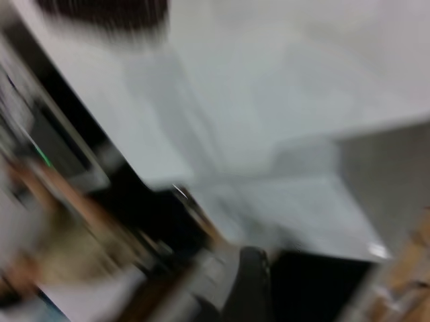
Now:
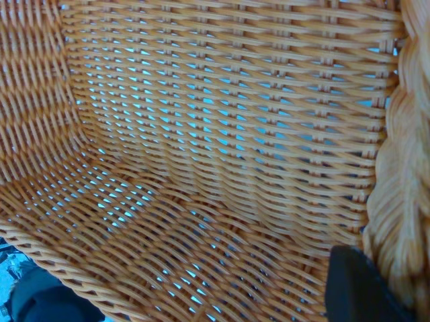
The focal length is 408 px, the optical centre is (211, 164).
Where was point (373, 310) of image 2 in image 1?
on the gripper
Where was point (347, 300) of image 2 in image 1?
on the gripper
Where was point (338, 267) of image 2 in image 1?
on the gripper
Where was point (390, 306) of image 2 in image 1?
on the gripper
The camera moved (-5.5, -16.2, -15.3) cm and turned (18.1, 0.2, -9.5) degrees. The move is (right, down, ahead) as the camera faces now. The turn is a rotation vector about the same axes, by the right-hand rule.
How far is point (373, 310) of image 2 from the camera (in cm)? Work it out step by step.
Same point in image 1: it moves with the camera, so can't triangulate
Estimated depth ≈ 9.0 cm
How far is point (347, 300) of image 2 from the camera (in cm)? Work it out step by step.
Same point in image 1: it moves with the camera, so can't triangulate
Estimated depth ≈ 9.5 cm
